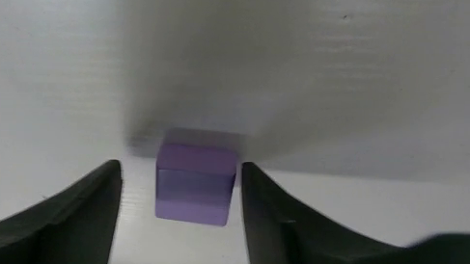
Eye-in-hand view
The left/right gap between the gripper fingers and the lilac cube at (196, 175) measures six millimetres to the right.
